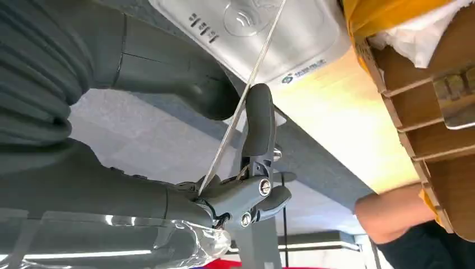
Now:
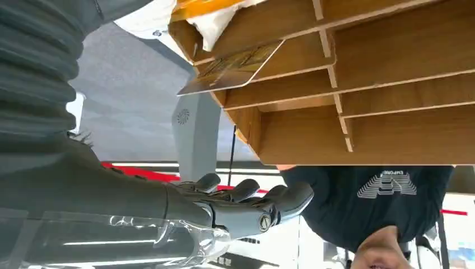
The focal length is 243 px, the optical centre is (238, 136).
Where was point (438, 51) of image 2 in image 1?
out of view
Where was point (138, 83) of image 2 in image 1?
[183, 166]
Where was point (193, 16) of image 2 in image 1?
[402, 22]
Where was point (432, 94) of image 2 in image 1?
out of view
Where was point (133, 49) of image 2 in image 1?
[179, 134]
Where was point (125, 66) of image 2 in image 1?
[172, 151]
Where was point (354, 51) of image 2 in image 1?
out of view
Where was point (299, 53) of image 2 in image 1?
out of view
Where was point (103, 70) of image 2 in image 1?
[151, 158]
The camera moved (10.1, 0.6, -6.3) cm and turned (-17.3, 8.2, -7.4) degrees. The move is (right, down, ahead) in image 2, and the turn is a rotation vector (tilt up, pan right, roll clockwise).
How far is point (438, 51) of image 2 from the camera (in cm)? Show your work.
Match in image 1: out of view, so can't triangulate
Estimated depth ≈ 14.7 cm
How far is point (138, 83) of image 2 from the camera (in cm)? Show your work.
Match in image 1: (183, 166)
Lens distortion: small
With the camera's turn undone = (183, 166) rotated by (17.3, -8.2, 7.4) degrees = (145, 82)
Shift in x = 145 - 138 = 7 px, too small to triangulate
Estimated depth ≈ 230.8 cm
